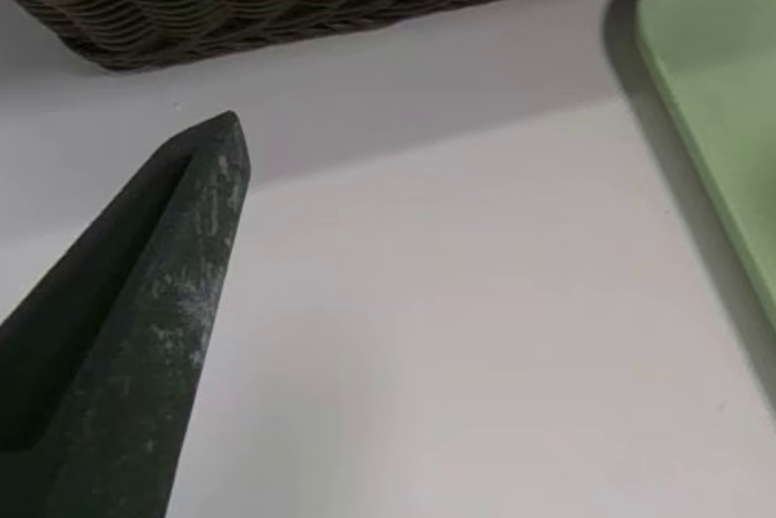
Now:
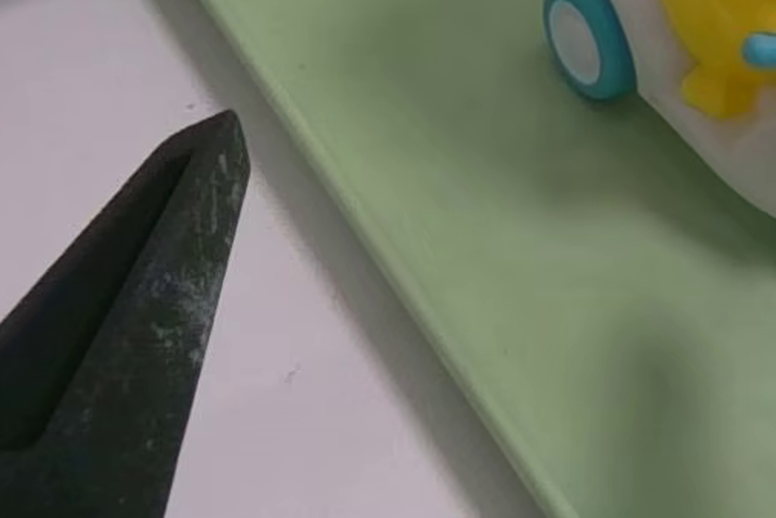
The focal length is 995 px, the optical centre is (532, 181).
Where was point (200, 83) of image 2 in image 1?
[671, 196]
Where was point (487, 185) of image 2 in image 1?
out of view
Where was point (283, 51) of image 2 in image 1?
[728, 187]
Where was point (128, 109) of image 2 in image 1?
[627, 204]
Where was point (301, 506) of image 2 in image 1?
[724, 485]
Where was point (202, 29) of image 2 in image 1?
[673, 156]
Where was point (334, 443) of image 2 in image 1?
[744, 453]
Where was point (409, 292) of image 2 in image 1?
out of view
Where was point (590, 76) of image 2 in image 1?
out of view
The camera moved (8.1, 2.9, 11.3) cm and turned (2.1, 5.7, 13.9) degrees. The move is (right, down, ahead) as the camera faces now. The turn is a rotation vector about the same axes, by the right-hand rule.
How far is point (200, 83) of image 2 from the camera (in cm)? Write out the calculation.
Match in image 1: (671, 196)
Lens distortion: small
With the camera's turn undone = (671, 196) rotated by (-2.1, -5.7, -13.9) degrees = (576, 210)
Shift in x = 576 − 200 = 376 px
Pixels from centre = 576 − 532 = 44 px
Depth = (focal length × move right − pixels from centre × move ahead) ÷ shift = (995 × 8.1 − 44 × 11.3) ÷ 376 = (8059.5 − 497.2) ÷ 376 = 7562.3 ÷ 376 = 20.1 cm
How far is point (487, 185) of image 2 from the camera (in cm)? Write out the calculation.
Match in image 1: out of view, so can't triangulate
Estimated depth ≈ 18.9 cm
